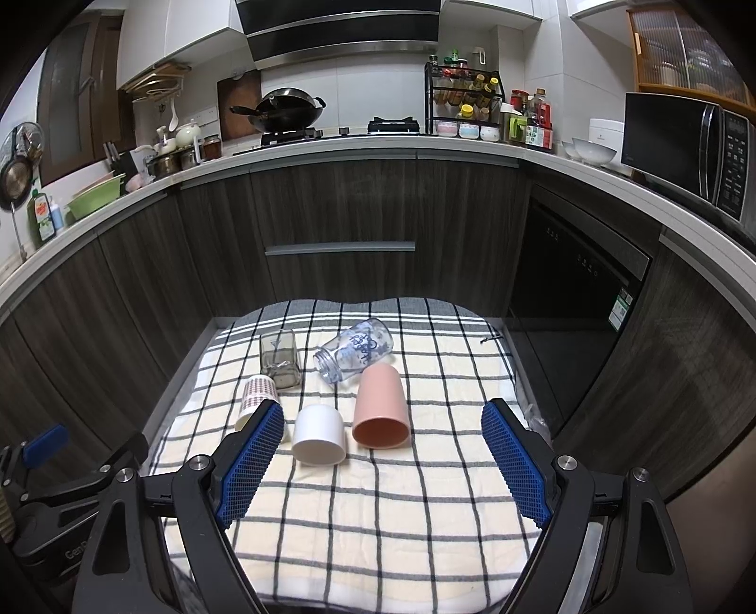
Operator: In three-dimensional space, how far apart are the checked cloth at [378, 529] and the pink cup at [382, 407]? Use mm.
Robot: 155
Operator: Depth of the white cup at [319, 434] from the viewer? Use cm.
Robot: 32.4
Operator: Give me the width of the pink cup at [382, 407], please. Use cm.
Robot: 6.8
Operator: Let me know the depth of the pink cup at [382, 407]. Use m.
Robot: 0.349
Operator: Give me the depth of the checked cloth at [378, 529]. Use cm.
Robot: 28.2
